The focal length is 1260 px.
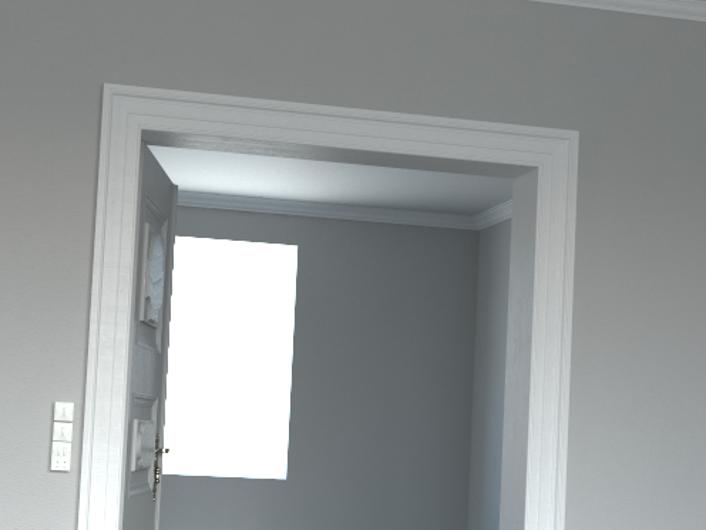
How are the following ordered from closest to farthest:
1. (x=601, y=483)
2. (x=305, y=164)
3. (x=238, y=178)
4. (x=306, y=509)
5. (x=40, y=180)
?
(x=40, y=180)
(x=601, y=483)
(x=305, y=164)
(x=238, y=178)
(x=306, y=509)

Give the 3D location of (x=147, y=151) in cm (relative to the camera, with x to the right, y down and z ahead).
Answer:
(-71, -39, 436)

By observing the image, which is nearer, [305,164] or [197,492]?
[305,164]

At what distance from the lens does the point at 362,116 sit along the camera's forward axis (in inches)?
169

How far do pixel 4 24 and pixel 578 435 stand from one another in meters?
2.37

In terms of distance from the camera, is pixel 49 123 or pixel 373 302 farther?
pixel 373 302

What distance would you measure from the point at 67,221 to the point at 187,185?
15.1ft

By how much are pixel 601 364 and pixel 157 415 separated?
5.47 ft

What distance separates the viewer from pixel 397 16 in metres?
4.42

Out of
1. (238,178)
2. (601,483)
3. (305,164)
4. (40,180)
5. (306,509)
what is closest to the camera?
(40,180)

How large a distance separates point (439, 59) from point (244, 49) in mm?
681

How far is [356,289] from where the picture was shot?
9.13m

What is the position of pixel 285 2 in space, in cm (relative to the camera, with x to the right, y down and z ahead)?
(-23, -88, 432)

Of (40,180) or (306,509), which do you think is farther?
(306,509)

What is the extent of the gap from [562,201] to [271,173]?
383 cm

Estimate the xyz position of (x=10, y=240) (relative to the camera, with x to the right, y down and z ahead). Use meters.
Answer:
(-1.09, -0.08, 3.98)

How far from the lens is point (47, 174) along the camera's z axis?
4.04m

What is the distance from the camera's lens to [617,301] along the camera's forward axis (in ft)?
14.8

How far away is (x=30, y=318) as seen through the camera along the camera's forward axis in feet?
13.0

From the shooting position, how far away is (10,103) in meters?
4.04

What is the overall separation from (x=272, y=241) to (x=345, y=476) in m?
1.75

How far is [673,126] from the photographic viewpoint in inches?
183

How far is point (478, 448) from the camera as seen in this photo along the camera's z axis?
9.06m
